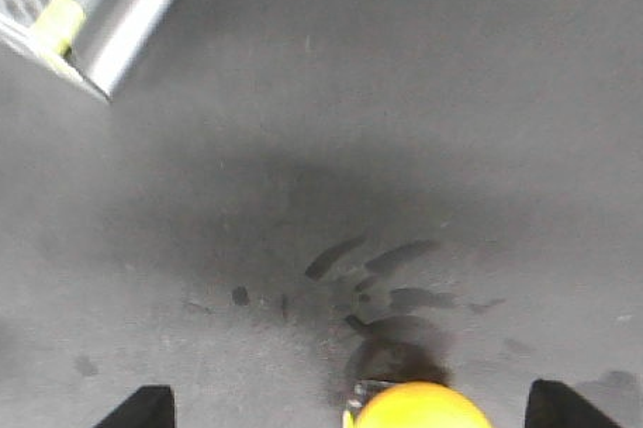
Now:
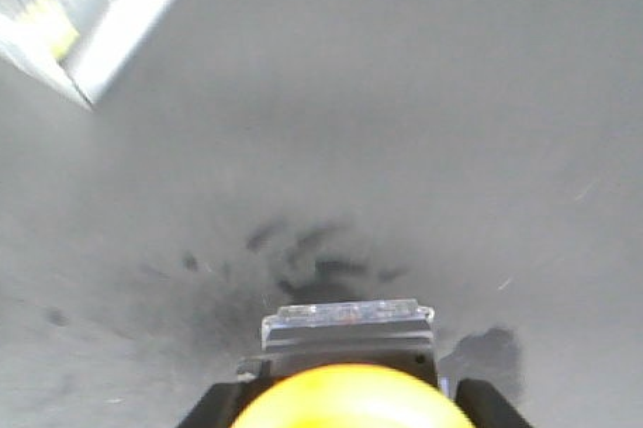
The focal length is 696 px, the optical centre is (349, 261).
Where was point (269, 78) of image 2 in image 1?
[325, 53]
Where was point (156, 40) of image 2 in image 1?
[183, 7]
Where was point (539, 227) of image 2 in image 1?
out of view
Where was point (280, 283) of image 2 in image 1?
[348, 318]
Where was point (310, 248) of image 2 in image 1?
[383, 274]
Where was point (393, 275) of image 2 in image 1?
[485, 305]
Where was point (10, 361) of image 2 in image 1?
[35, 420]
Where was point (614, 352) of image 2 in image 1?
out of view
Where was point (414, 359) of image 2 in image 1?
moved
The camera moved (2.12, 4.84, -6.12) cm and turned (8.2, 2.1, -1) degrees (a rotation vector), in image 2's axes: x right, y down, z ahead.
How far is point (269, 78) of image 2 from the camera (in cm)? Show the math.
Same point in image 1: (325, 53)
Lens distortion: small
Corrected for the turn = (325, 53) rotated by (-8.2, -2.1, 1) degrees = (303, 157)
Disparity in y = 157 − 78 = 79 px
Pixels from centre = 157 − 261 = -104 px
Depth = (focal length × move down − pixels from centre × move ahead) ÷ disparity = (696 × 4.84 − (-104) × (-6.12)) ÷ 79 = (3368.64 − 636.48) ÷ 79 = 2732.16 ÷ 79 = 34.6 cm
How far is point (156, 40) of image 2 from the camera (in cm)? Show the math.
Same point in image 1: (183, 7)
Lens distortion: small
Corrected for the turn = (183, 7) rotated by (-8.2, -2.1, 1) degrees = (167, 110)
Disparity in y = 110 − 40 = 70 px
Pixels from centre = 110 − 261 = -151 px
Depth = (focal length × move down − pixels from centre × move ahead) ÷ disparity = (696 × 4.84 − (-151) × (-6.12)) ÷ 70 = (3368.64 − 924.12) ÷ 70 = 2444.52 ÷ 70 = 34.9 cm
